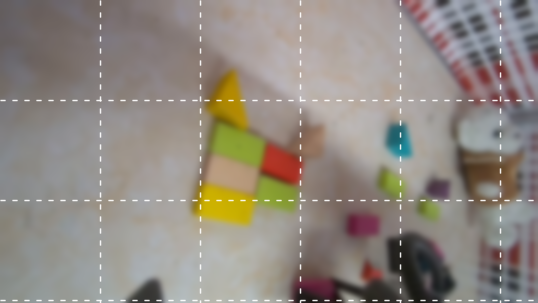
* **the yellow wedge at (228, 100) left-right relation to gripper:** left
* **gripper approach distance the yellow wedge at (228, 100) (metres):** 0.173
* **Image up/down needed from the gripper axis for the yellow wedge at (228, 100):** up
